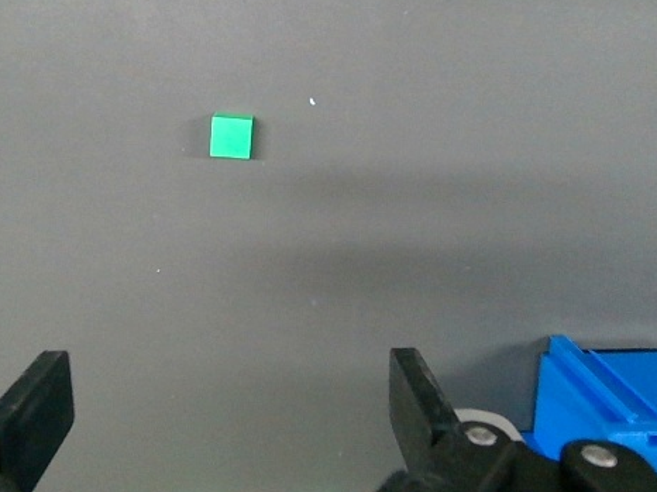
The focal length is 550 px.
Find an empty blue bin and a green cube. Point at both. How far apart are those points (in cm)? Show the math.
Empty blue bin: at (622, 392), depth ≈ 47.5 cm
Green cube: at (231, 137), depth ≈ 49.0 cm
Difference in the image plane ≈ 41.0 cm
Depth difference = 49.0 − 47.5 = 1.5 cm
Straight-line distance = √(difference in the image plane² + depth difference²) = √(41.0² + 1.5²) = 41.0 cm
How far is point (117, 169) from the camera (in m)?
0.518
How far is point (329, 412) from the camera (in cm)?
57.4
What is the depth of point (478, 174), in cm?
52.0
